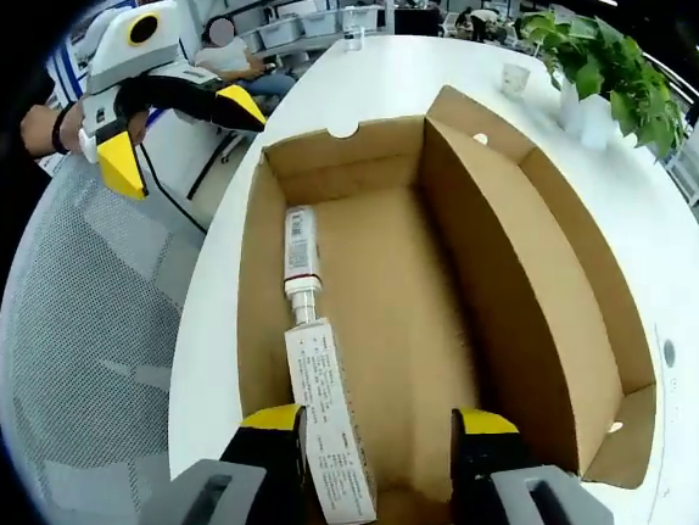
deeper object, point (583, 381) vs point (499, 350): Point (499, 350)
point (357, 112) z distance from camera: 0.395 meters
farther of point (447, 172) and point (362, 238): Point (362, 238)
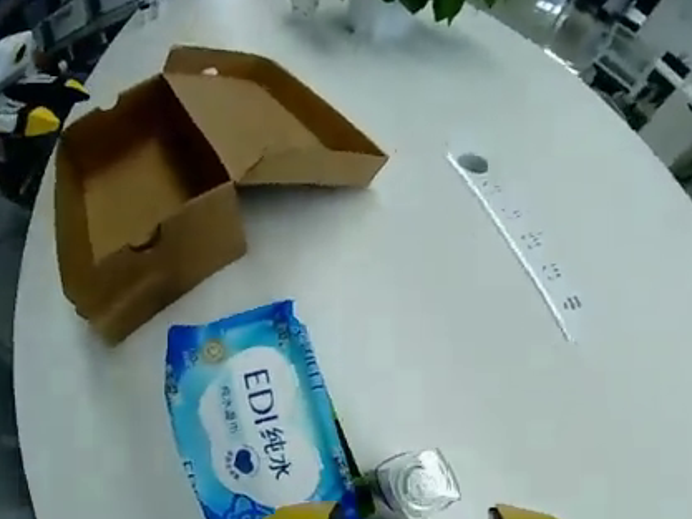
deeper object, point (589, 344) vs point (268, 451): Point (589, 344)
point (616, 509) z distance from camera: 0.191 meters
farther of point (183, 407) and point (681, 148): Point (681, 148)
